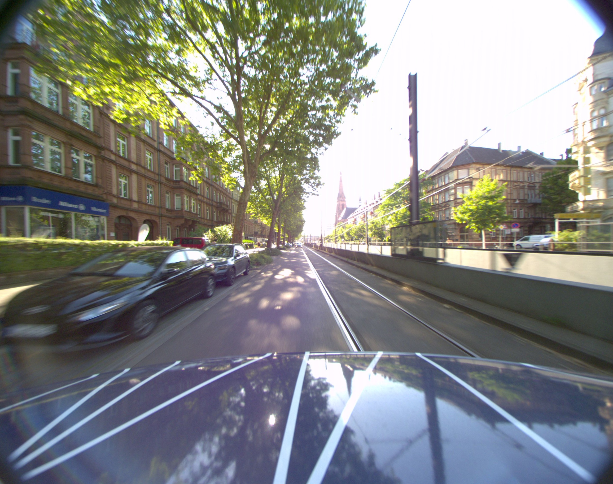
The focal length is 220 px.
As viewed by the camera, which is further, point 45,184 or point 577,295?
point 45,184

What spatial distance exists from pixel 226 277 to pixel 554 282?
14348 millimetres

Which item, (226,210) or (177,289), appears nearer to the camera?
(177,289)

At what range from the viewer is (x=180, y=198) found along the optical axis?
1067 inches

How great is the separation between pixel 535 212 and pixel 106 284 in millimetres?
65053

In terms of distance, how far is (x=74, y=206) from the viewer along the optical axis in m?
13.7

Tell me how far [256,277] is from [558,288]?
45.6ft

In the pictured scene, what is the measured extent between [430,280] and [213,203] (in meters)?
40.4

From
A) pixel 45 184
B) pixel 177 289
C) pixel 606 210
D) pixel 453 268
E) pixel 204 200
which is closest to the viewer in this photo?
pixel 177 289

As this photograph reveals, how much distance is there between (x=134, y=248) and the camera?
1254cm

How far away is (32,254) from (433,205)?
57263 mm

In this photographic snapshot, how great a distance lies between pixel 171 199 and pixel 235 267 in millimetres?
24237

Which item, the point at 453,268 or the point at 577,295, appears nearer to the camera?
the point at 577,295

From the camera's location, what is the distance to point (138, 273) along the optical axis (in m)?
4.79

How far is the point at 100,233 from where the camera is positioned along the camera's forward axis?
17356 mm

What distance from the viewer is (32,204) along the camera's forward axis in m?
11.5

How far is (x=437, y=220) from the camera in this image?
156 feet

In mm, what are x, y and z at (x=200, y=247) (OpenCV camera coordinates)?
(-11190, 287, 22487)

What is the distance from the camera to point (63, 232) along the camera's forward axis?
691 inches

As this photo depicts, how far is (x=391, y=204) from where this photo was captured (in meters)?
49.4

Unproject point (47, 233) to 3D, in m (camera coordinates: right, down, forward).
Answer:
(-15.30, -0.63, 12.67)

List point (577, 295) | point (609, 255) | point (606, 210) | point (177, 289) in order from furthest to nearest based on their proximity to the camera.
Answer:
point (606, 210)
point (577, 295)
point (609, 255)
point (177, 289)

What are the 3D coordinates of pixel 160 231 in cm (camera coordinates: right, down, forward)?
(-1683, -142, 2461)
